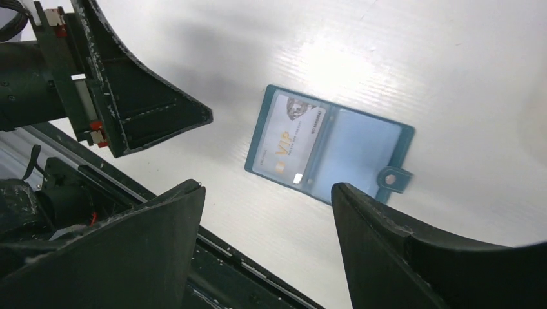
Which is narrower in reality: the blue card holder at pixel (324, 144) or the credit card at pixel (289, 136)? the credit card
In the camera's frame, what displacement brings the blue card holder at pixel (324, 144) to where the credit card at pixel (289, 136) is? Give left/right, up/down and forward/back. 3.5 centimetres left; 0.9 centimetres up; 1.1 centimetres forward
